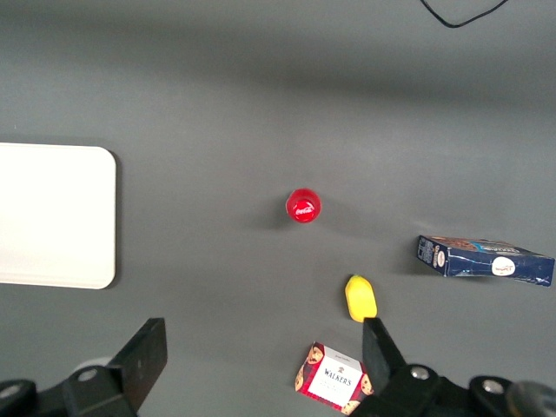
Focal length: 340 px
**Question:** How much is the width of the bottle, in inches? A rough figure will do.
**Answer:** 2 in

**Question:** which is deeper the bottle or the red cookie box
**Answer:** the red cookie box

